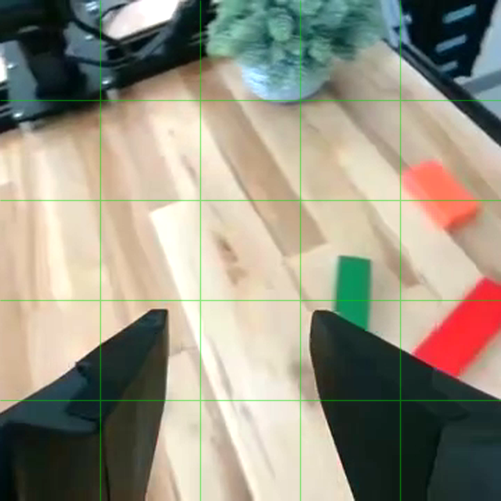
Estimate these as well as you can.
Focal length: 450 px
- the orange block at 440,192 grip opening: 3.8 cm
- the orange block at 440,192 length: 6.4 cm
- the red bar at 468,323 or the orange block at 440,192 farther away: the orange block
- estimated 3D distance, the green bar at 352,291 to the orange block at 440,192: 11.8 cm
